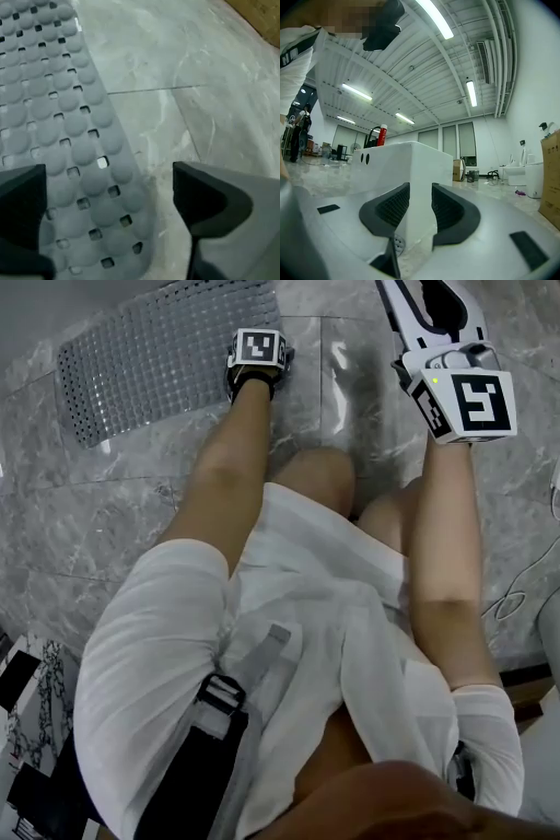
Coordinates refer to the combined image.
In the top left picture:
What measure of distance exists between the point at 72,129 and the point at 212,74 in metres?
0.255

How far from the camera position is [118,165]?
13.9 centimetres

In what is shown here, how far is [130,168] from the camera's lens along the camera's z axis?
0.466ft

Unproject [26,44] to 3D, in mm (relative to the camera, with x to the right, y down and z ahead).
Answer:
(-142, -112, 122)

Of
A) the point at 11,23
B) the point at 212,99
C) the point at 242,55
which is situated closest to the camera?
the point at 11,23

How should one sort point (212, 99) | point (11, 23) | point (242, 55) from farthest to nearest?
point (242, 55), point (212, 99), point (11, 23)

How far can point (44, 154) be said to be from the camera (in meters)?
0.117

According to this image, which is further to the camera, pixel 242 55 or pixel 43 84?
pixel 242 55

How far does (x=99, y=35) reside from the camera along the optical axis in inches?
7.27

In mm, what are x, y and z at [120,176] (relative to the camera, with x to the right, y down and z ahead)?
(-17, 33, 137)

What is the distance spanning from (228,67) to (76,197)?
357mm

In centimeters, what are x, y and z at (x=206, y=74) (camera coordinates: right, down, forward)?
(12.2, -10.8, 23.8)

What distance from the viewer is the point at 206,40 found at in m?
0.288

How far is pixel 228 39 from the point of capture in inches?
13.60

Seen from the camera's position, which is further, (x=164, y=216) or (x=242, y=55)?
(x=242, y=55)

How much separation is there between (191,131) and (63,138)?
0.148 m

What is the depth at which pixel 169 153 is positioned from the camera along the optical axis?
16.9 centimetres

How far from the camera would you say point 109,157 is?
13.7 centimetres

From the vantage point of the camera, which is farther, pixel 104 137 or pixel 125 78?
pixel 125 78

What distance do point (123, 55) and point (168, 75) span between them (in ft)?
0.242

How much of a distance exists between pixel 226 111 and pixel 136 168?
178mm

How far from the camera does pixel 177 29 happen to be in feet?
0.863

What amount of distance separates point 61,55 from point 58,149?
0.371ft
